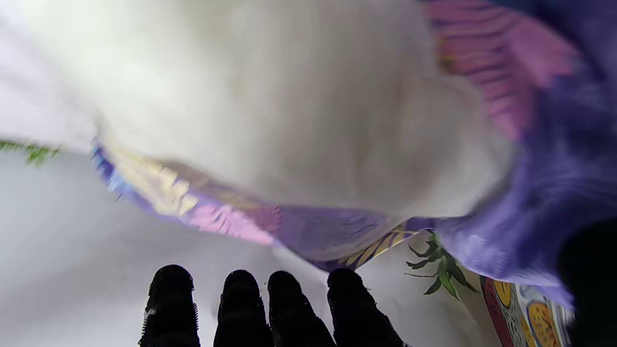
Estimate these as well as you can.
the spot at (44, 90) camera depth ... 28.4 centimeters
the spot at (37, 131) distance from the spot at (422, 286) ... 100.9 centimeters
farthest of the spot at (55, 274) and the spot at (422, 286) ... the spot at (422, 286)
closest to lens, the spot at (162, 225) or the spot at (37, 131) ... the spot at (37, 131)
depth at the spot at (23, 71) ... 25.3 centimeters
the spot at (143, 235) range from camera ... 51.2 centimeters
the spot at (44, 90) distance from the spot at (143, 235) ... 31.2 centimeters
